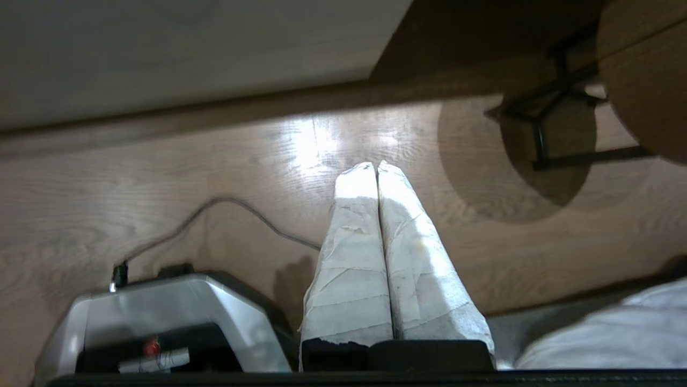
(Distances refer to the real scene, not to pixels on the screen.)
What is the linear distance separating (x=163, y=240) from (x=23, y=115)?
1.288 ft

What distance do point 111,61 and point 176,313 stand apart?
1.513ft

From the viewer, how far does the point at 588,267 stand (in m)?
1.02

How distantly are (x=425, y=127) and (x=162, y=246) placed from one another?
0.78m

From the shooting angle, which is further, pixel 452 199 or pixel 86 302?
pixel 452 199

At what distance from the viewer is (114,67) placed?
22.23 inches

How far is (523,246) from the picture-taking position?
3.287 feet

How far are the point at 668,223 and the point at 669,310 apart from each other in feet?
1.76

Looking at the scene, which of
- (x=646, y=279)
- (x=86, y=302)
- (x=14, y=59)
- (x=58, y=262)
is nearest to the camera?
(x=14, y=59)

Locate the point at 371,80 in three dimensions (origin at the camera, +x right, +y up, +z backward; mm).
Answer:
(71, 318, -949)

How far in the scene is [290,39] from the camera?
579mm

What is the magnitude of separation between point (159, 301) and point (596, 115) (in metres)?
1.30

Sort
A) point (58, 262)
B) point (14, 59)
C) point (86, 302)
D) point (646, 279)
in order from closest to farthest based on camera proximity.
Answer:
point (14, 59) < point (86, 302) < point (58, 262) < point (646, 279)

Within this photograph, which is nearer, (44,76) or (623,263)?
(44,76)

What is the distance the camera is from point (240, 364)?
26.51 inches

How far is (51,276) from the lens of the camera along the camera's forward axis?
2.844ft

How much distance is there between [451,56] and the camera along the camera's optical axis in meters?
0.97

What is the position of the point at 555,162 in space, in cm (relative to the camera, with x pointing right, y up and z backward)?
(57.4, 9.4, -93.2)

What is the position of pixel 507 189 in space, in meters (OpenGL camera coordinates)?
(0.471, 0.020, -0.996)

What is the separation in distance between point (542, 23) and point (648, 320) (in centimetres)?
82.6

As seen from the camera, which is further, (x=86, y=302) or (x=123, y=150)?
(x=123, y=150)

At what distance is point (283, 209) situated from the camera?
92.9cm

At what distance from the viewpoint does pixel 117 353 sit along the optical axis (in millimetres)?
654
